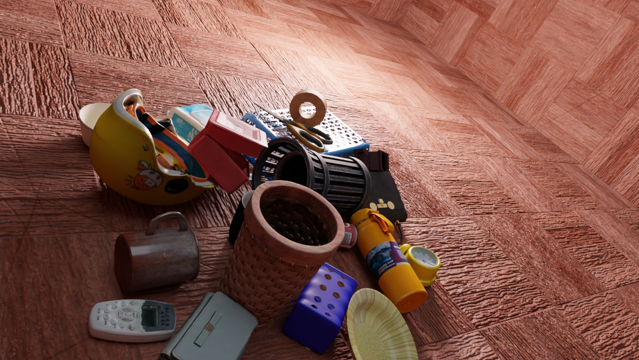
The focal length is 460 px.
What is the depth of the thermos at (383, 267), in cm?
95.6
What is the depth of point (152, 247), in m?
0.655
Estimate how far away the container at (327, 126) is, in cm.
121.7
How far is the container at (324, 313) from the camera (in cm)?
77.2
